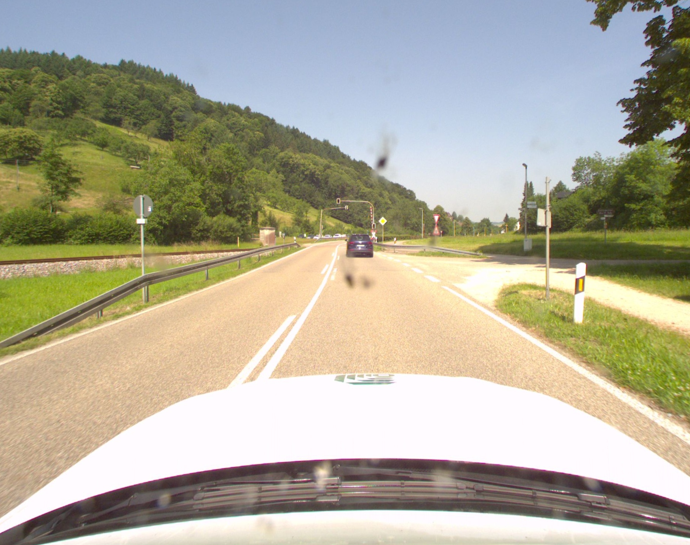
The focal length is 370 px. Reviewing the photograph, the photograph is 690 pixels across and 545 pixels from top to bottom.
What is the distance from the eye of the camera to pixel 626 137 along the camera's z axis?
14.2 metres

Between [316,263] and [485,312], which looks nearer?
[485,312]

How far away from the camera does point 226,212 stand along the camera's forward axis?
2773 inches

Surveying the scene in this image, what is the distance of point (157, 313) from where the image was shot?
7.94m

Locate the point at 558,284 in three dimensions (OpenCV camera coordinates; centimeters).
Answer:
(666, 37, 1134)

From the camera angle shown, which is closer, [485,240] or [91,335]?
[91,335]

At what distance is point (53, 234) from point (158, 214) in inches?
447

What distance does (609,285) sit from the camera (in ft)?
36.9

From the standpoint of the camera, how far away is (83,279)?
17.6 meters

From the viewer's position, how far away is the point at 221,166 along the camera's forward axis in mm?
66299

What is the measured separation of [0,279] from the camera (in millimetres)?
18135

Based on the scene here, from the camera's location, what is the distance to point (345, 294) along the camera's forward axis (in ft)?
32.0

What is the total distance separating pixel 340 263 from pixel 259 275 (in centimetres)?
645

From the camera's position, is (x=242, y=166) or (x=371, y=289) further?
(x=242, y=166)

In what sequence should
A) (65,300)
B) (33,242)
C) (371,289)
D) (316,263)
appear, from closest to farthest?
(371,289), (65,300), (316,263), (33,242)

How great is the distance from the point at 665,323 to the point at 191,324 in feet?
26.4

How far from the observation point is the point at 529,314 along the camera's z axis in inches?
249

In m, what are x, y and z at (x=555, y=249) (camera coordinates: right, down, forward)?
(13.51, -1.49, 23.17)

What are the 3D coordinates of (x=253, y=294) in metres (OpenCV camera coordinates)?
(-2.41, 0.55, 10.06)

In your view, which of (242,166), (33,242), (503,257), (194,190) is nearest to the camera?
(503,257)

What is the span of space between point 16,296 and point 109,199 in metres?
78.7

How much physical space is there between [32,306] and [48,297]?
1.85 m

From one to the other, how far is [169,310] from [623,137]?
57.4 feet
